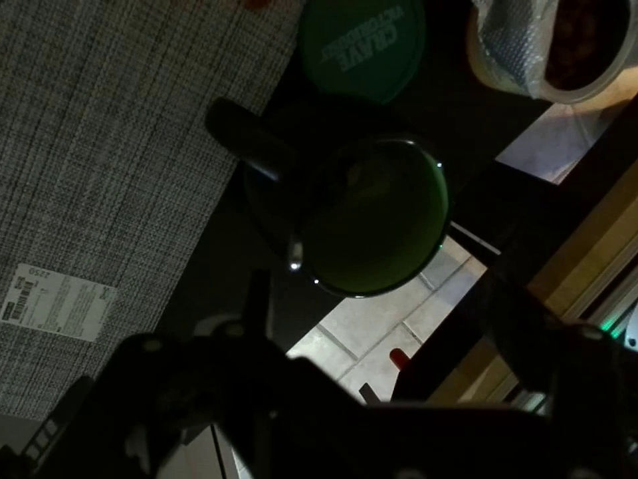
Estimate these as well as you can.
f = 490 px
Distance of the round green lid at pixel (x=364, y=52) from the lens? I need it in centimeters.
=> approx. 31.3 centimetres
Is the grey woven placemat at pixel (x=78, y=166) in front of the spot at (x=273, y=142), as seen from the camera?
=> no
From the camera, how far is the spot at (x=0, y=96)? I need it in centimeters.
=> approx. 25.1 centimetres
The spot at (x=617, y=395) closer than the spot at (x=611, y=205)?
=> yes
